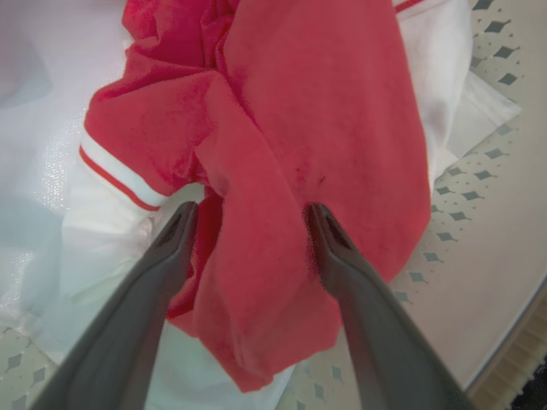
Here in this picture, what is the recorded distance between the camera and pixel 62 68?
0.13 metres

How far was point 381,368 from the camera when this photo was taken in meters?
0.06

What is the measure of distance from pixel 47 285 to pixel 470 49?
250mm

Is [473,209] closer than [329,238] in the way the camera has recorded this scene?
No

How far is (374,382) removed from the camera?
0.06 meters

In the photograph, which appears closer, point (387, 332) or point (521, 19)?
point (387, 332)

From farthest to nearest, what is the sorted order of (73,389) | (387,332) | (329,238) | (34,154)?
(34,154), (329,238), (387,332), (73,389)

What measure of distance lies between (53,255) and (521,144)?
231mm

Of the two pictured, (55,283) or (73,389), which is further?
(55,283)

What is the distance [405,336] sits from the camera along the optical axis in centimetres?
6.5

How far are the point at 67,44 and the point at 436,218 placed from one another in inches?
7.83

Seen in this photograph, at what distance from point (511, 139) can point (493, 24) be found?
0.06 metres

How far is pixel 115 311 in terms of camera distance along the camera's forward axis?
6.2 centimetres

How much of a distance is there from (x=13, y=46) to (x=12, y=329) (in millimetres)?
138

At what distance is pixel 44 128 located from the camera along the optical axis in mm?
126

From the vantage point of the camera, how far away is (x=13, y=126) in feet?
0.38

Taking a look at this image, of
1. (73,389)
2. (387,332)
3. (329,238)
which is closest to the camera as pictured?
(73,389)

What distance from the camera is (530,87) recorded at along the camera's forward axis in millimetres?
126

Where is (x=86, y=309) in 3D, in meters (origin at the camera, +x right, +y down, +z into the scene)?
(-0.097, 0.055, 0.132)

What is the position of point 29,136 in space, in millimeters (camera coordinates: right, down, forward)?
(-119, -34, 122)

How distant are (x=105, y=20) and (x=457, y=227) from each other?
199 millimetres

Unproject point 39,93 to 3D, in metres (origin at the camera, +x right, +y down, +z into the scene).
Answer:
(-0.114, -0.055, 0.122)

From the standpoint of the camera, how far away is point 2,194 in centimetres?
11.8
